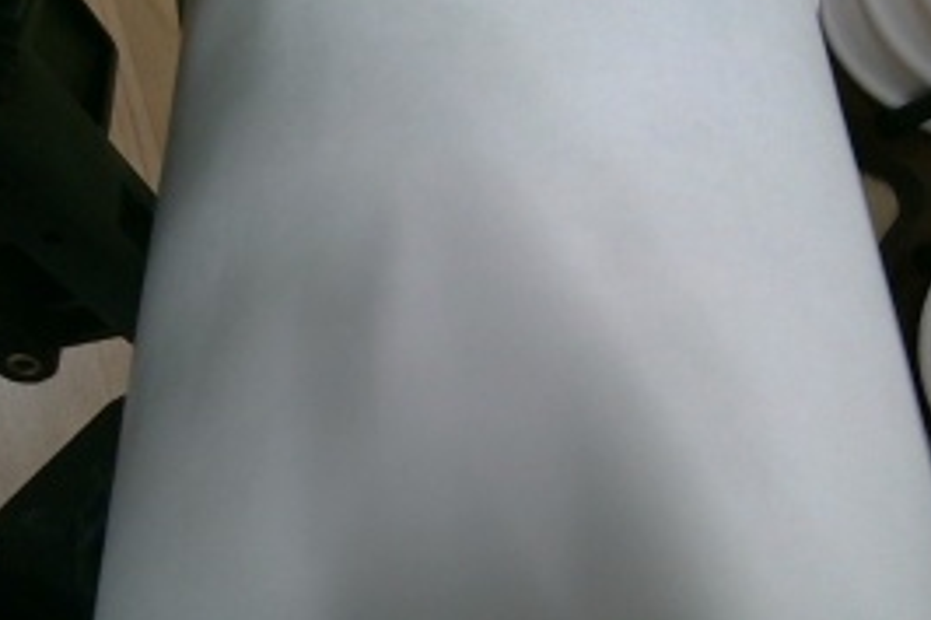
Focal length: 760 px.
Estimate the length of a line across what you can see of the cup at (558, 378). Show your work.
Real size ≈ 7.4 cm
Endpoints: (134, 378), (908, 378)
Size in pixels = 908 - 134 = 774 px
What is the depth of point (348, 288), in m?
0.06
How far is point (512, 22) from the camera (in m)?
0.07
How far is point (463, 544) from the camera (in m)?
0.06
